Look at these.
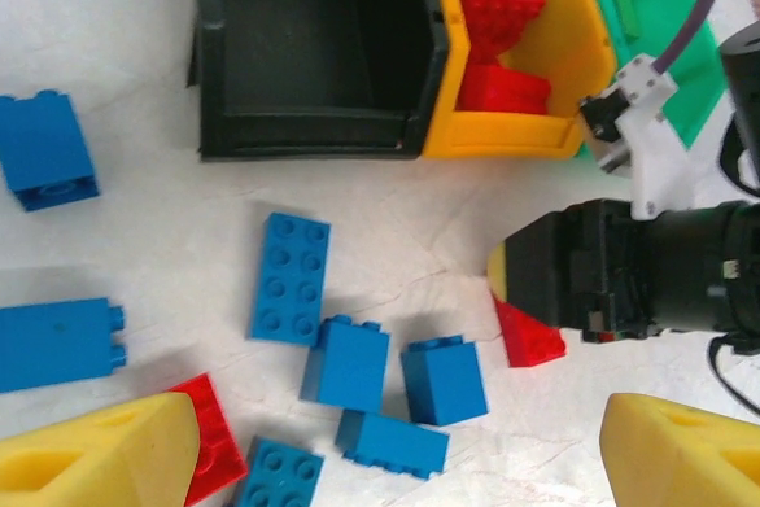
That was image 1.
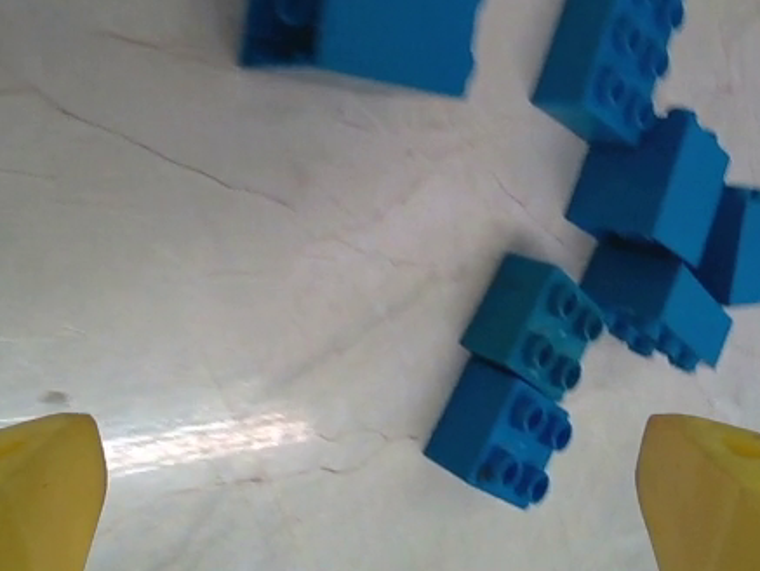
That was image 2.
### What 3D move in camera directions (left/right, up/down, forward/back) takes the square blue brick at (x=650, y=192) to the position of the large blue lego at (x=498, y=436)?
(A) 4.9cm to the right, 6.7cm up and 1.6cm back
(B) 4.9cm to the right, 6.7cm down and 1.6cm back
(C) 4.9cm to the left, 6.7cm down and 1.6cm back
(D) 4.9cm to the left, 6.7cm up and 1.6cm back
C

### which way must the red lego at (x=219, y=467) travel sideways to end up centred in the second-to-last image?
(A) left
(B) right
B

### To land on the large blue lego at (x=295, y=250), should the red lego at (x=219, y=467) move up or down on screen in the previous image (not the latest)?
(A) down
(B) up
B

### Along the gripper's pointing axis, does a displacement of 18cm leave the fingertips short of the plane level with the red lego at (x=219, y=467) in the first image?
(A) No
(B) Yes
A

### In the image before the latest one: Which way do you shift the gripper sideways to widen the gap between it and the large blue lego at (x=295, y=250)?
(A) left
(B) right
B

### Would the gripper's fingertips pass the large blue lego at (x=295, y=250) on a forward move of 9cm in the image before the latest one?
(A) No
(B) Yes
A

